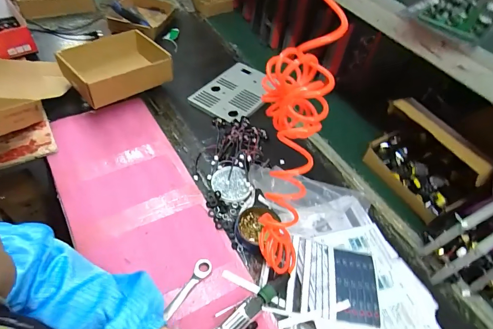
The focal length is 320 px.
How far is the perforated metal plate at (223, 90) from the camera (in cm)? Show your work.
Edge pixels: (208, 114), (264, 74)
Real size ≈ 21.5 cm
Size in the image = √((264 − 208)² + (114 − 74)²) = 69 px
Distance = focal length × real size ÷ size in the image = 320 × 21.5 ÷ 69 = 99.7 cm
